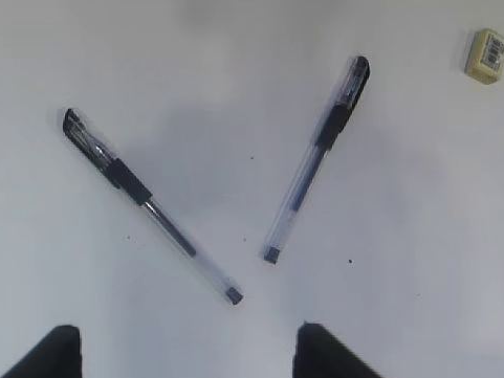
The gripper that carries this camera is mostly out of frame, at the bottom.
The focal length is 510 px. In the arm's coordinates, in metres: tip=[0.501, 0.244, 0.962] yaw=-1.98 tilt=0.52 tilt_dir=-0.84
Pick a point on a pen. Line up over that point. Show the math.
Pen: pixel (114, 170)
Going straight down, the gripper lands at: (110, 310)
Error right in the picture ≈ 0.000 m
Error up in the picture ≈ 0.082 m
Picture right, in the arm's axes = (cos(yaw), sin(yaw)) = (cos(-1.98), sin(-1.98)) = (-0.398, -0.917)
Picture up, in the arm's axes = (-sin(yaw), cos(yaw)) = (0.917, -0.398)
Move = error right × picture right + error up × picture up = 0.000 × (-0.398, -0.917) + 0.082 × (0.917, -0.398) = (0.075, -0.033) m
Goal = tip + move = (0.501, 0.244) + (0.075, -0.033) = (0.576, 0.211) m
Distance to move = √(0.075² + (-0.033)²) = 0.082 m
Lined up before moving (within 0.02 m)? 0.082 ≥ 0.02, so no
